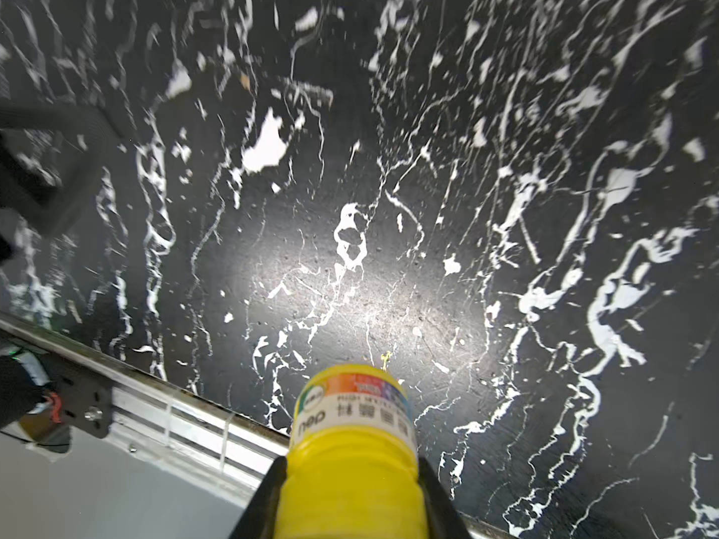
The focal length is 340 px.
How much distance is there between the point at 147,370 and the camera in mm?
309

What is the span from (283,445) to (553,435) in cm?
21.7

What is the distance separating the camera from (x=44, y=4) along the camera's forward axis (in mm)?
241

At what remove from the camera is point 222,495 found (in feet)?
1.068

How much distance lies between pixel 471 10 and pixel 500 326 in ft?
0.571

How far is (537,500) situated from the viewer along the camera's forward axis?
0.825 feet

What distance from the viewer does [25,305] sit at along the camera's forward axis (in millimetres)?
325

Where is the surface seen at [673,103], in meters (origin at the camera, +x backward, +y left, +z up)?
(-0.178, -0.161, 0.079)

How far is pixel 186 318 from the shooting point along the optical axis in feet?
0.928

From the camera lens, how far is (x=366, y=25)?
20.0cm

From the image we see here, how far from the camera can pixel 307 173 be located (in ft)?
0.751

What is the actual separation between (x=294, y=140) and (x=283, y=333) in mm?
134

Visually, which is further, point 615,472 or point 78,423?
point 78,423

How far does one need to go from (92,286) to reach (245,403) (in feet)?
0.557

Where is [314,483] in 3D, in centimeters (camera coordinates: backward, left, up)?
(-6.7, 0.9, -4.1)

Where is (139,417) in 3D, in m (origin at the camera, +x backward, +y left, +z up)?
(-0.328, 0.221, -0.139)

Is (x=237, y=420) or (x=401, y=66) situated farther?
(x=237, y=420)

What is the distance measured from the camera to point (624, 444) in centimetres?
22.6

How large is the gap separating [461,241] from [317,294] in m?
0.107

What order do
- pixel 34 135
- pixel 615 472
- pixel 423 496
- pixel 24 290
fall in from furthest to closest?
1. pixel 24 290
2. pixel 34 135
3. pixel 615 472
4. pixel 423 496

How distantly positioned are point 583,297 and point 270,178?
216mm

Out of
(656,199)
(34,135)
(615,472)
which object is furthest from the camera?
(34,135)
